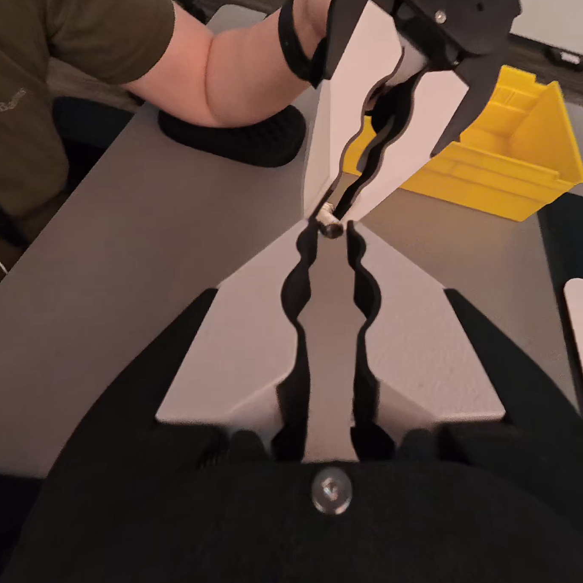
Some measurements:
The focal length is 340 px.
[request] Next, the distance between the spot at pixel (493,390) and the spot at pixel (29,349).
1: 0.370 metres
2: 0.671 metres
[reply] 1
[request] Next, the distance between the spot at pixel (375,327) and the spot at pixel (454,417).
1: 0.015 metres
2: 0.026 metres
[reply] 2
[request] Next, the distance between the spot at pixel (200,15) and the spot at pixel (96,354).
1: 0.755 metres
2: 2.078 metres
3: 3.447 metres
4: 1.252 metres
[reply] 2
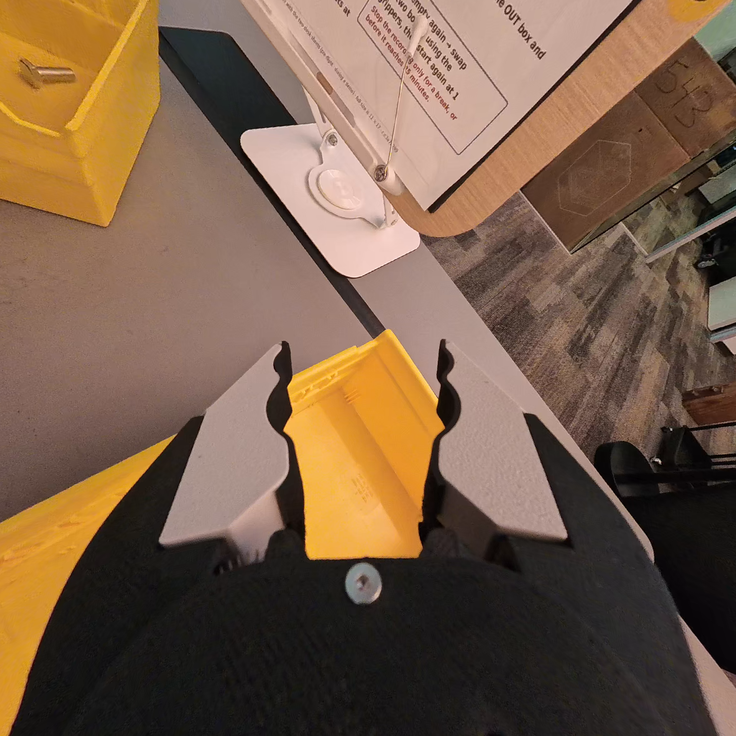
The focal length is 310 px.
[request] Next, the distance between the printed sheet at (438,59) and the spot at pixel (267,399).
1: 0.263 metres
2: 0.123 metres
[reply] 1
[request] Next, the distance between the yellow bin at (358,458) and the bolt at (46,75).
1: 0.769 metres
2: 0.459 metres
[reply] 2
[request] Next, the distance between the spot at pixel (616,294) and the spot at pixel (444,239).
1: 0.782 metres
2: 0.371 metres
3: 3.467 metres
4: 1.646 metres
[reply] 4
